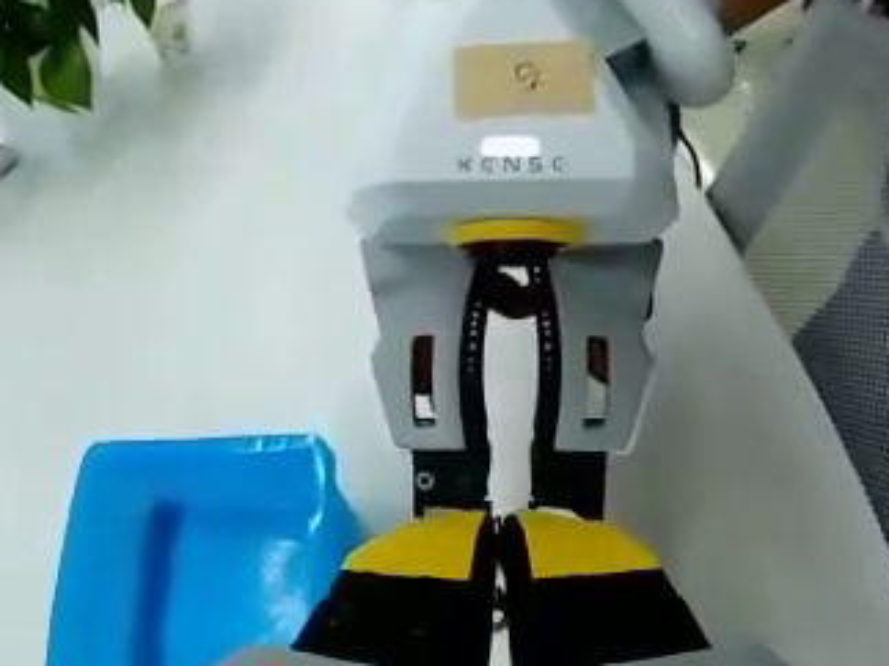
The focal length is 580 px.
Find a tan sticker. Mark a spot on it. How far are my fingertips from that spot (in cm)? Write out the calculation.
Where the fingertips would meet: pixel (512, 523), depth ≈ 11.6 cm
Tan sticker: pixel (535, 75), depth ≈ 10.0 cm
Forward = object depth − fingertip depth = 10.0 − 11.6 = -1.6 cm
Right of the fingertips ≈ 0.3 cm
Down from the fingertips ≈ -9.0 cm
Distance = √(forward² + right² + down²) = √((-1.6)² + 0.3² + (-9.0)²) = 9.1 cm
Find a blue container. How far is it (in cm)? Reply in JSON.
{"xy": [205, 549], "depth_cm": 21.8}
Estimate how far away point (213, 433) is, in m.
0.27
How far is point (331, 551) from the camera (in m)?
0.19
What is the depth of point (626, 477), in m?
0.24
